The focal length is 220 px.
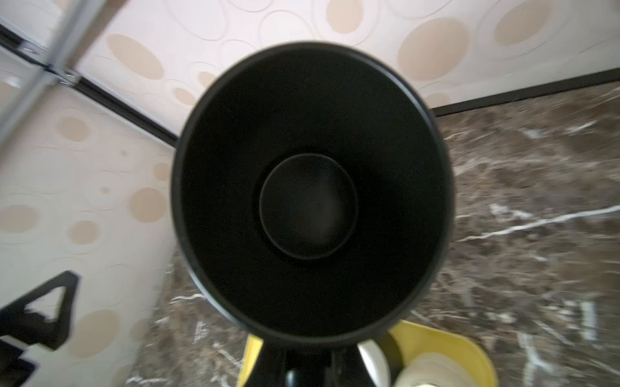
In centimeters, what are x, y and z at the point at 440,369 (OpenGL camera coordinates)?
(13.7, -17.4, -22.6)

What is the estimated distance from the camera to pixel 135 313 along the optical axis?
25.54 inches

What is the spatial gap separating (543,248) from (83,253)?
3.088ft

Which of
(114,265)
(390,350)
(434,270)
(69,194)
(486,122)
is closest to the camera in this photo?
(434,270)

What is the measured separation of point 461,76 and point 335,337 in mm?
479

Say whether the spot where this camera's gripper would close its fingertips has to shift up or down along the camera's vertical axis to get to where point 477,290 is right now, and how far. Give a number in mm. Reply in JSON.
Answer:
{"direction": "down", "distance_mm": 75}

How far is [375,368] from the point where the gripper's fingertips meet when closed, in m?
0.203

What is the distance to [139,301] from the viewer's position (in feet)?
2.170

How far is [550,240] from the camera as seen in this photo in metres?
0.278

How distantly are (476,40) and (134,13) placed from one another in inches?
23.04

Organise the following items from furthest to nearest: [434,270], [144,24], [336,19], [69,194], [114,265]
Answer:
[114,265], [69,194], [144,24], [336,19], [434,270]

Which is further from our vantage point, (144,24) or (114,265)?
(114,265)

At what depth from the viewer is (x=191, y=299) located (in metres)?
0.568

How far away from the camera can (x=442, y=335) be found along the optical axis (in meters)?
0.291

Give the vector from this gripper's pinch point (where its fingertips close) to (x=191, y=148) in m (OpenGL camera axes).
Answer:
(-0.033, 0.062, 0.031)

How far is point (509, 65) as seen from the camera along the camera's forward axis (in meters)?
0.355

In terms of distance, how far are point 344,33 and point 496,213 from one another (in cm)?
35.4

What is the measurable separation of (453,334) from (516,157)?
0.263m

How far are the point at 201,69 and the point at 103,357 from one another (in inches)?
29.80

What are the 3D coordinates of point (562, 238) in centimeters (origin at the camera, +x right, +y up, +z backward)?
(32.0, -5.5, -27.3)

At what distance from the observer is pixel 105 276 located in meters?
0.598

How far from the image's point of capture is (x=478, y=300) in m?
0.291

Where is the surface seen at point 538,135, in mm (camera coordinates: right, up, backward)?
(345, 80, -325)

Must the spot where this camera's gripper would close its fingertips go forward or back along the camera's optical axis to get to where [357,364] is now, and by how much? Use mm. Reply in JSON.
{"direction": "back", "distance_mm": 33}

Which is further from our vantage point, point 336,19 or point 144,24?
point 144,24

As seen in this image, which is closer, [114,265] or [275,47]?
[275,47]

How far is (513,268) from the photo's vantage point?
0.286 metres
